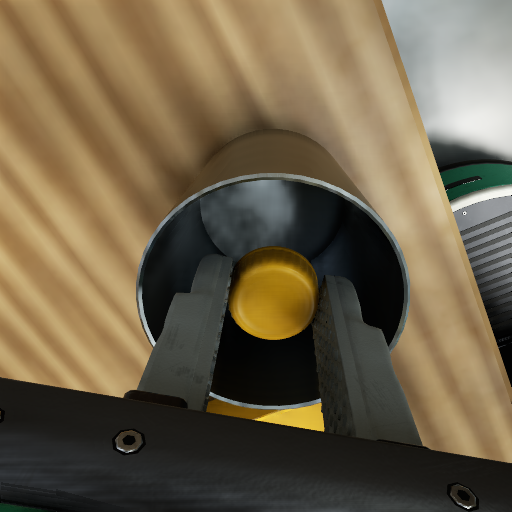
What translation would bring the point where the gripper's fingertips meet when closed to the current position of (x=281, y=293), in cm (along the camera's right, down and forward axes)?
(0.2, 0.0, -1.1)

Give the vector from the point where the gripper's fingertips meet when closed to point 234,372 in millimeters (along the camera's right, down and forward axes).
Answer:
(-15, 34, 20)

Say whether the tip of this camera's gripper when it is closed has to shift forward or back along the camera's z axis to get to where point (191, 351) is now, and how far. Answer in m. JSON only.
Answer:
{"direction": "back", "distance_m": 0.056}

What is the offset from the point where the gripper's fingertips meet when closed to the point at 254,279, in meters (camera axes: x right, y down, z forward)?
(-0.007, -0.004, -0.013)

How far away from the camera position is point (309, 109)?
223 millimetres

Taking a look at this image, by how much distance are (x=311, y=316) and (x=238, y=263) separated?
0.101ft

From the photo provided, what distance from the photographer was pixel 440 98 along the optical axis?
3.502ft

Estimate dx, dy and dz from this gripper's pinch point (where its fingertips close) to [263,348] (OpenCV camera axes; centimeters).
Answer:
(-0.3, 2.8, 3.6)

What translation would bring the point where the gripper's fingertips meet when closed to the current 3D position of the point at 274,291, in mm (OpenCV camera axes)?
(0, 0, -11)

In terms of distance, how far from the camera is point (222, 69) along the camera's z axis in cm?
21.6

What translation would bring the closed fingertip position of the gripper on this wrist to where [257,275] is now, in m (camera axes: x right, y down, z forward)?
(-0.006, -0.006, -0.014)

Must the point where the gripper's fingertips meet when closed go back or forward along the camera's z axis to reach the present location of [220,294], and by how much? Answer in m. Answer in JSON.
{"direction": "back", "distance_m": 0.029}

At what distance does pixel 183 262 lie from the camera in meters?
0.206

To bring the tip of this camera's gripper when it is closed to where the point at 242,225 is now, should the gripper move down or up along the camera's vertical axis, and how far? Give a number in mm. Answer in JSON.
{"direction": "up", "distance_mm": 28}

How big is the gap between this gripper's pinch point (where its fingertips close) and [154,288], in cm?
4.3

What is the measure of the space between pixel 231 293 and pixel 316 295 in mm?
28

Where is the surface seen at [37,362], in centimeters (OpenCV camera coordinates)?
(-13.8, 6.7, 29.4)

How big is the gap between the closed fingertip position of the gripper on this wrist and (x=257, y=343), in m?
0.047

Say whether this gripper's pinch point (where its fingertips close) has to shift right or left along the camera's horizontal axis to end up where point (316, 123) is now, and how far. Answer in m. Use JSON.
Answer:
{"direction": "right", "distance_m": 0.023}

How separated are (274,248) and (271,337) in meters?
0.031
